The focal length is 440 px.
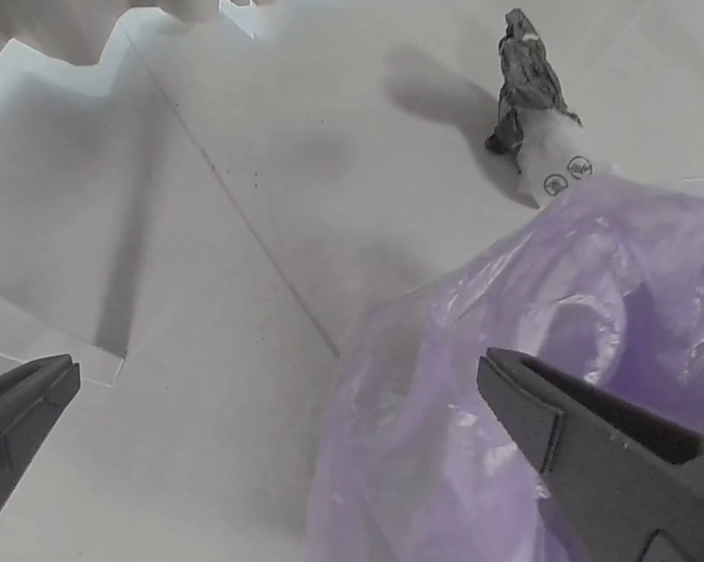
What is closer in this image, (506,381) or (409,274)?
(506,381)

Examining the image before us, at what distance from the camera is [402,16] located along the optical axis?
20.79 inches

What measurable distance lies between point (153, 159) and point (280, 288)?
0.609ft

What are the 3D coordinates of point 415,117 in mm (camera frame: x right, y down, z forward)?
(77, -181, 475)

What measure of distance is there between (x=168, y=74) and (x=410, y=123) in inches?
11.36

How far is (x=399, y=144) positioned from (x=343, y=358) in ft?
0.76

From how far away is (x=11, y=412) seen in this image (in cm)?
6.9

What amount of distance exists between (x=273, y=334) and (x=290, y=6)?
0.43 meters

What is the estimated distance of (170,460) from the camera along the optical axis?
329 millimetres

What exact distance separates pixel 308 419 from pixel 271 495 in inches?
2.60

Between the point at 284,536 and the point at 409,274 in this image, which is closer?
the point at 284,536

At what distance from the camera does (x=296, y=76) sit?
18.29 inches

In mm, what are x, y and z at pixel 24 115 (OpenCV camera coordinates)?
(-370, -168, 380)

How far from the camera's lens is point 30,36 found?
1.141 ft

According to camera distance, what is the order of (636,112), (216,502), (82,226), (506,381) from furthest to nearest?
(636,112) > (82,226) > (216,502) > (506,381)

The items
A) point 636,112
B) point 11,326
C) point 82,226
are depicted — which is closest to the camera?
point 11,326

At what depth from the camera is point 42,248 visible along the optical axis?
351 millimetres

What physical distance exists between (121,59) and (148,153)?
15.1cm

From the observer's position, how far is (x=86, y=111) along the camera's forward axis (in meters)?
0.40

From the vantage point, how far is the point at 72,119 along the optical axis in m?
0.39

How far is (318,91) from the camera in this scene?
0.46 m

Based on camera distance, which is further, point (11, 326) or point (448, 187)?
point (448, 187)

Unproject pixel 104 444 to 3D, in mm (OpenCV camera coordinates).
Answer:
(-189, 143, 321)
